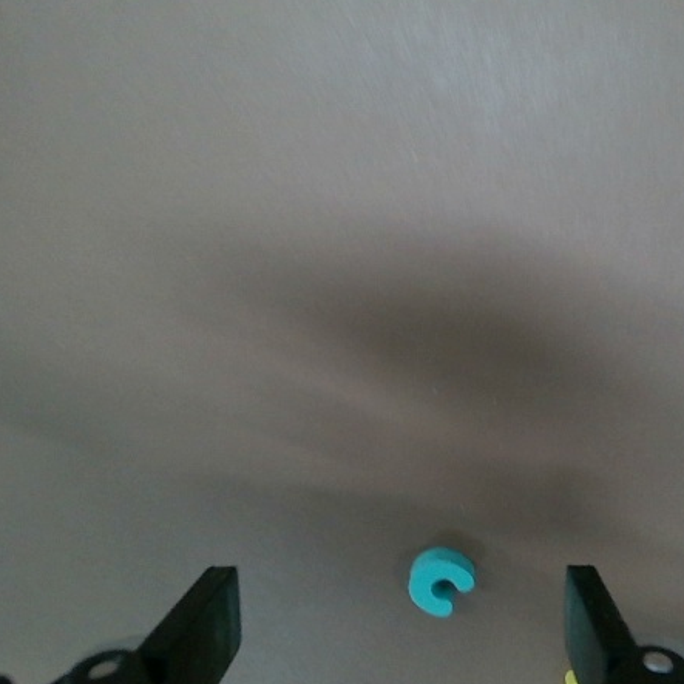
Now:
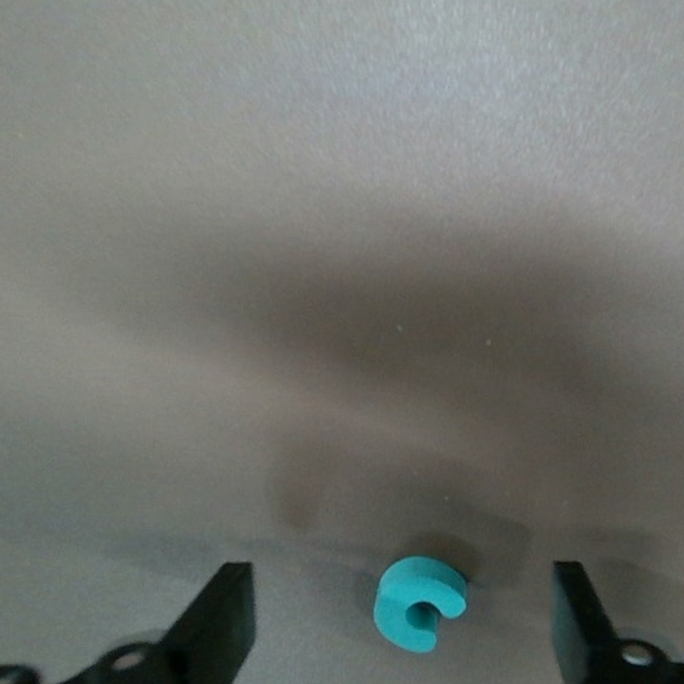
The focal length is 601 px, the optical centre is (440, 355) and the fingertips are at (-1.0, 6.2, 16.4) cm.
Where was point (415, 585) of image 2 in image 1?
[437, 567]
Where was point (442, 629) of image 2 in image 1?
[457, 599]
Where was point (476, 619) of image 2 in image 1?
[486, 590]
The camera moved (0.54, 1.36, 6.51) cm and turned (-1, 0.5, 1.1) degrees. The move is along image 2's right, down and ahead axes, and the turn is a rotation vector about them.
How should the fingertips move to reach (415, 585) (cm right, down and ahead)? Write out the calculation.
In image 1: (437, 567)
Lens distortion: small
Without the rotation = (437, 567) rotated by (1, -0.5, -1.1) degrees = (436, 555)
Shift in y = 555 - 585 = -30 px
Pixels from centre = 555 - 355 = 200 px
Depth = (focal length * move down - pixels from centre * move ahead) / shift = (601 * 1.36 - 200 * 6.51) / (-30) = (817.36 - 1302) / (-30) = -484.64 / (-30) = 16.2 cm
Right of the camera = (x - centre x) * depth / focal length = (415 - 440) * 16.2 / 601 = -0.7 cm
Down from the camera = (y - centre y) * depth / focal length = (585 - 355) * 16.2 / 601 = 6.2 cm
Offset = (right, down, depth) - fingertips = (-0.7, 6.2, 16.2) - (-1.0, 6.2, 16.4) = (0.3, 0.0, -0.2) cm
Between the fingers? yes
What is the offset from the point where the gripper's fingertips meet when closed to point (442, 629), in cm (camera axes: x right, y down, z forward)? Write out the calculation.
In image 1: (457, 599)
Lens distortion: small
Without the rotation = (457, 599) rotated by (1, -0.5, -1.1) degrees = (456, 586)
Shift in y = 586 - 629 = -43 px
Pixels from centre = 586 - 355 = 231 px
Depth = (focal length * move down - pixels from centre * move ahead) / shift = (601 * 1.36 - 231 * 6.51) / (-43) = (817.36 - 1503.81) / (-43) = -686.45 / (-43) = 16.0 cm
Right of the camera = (x - centre x) * depth / focal length = (442 - 440) * 16.0 / 601 = 0.1 cm
Down from the camera = (y - centre y) * depth / focal length = (629 - 355) * 16.0 / 601 = 7.3 cm
Offset = (right, down, depth) - fingertips = (0.1, 7.3, 16.0) - (-1.0, 6.2, 16.4) = (1.1, 1.1, -0.4) cm
Between the fingers? maybe
